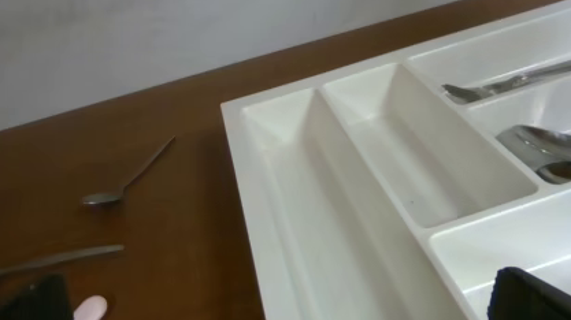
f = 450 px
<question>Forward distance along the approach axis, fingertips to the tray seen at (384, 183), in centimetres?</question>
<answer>17.0 centimetres</answer>
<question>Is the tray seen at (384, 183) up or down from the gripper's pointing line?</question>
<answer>down</answer>
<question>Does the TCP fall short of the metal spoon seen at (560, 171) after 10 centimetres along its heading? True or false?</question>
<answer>true</answer>
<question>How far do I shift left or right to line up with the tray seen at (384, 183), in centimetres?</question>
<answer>6.4 centimetres right</answer>
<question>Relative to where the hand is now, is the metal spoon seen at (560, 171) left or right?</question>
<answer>right</answer>
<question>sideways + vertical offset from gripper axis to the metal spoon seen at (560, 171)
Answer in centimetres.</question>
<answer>19.5 centimetres right, then 8.7 centimetres down</answer>
